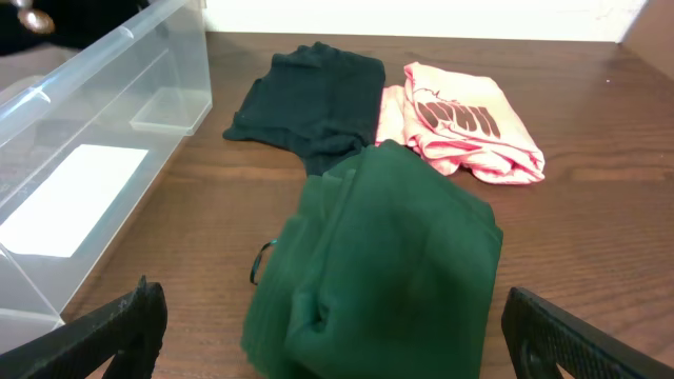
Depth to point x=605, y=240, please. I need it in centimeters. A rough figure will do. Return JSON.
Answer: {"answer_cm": 28}
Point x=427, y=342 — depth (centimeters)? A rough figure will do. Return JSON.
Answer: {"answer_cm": 18}
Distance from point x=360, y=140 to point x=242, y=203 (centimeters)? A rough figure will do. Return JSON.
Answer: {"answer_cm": 13}
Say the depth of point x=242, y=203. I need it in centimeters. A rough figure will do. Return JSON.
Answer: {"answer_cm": 30}
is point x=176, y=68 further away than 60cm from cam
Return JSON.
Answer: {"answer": false}
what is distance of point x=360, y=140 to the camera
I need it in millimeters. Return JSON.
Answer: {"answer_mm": 341}
